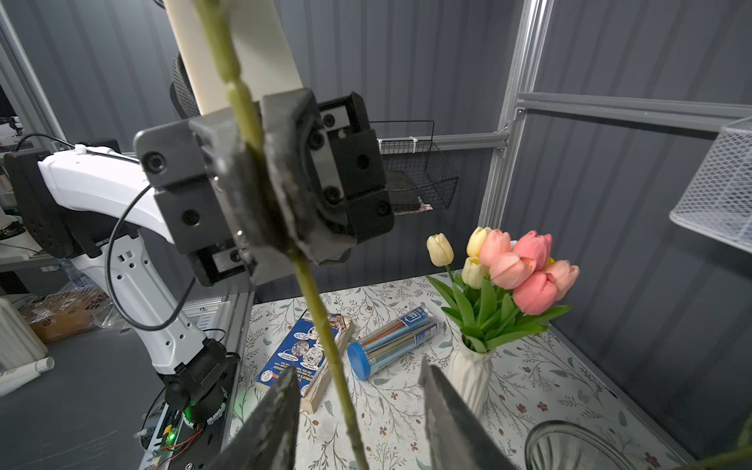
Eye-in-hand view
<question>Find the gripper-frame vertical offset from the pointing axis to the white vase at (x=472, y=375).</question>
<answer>0.258 m down.</answer>
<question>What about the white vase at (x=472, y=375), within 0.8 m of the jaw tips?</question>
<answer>Yes.</answer>
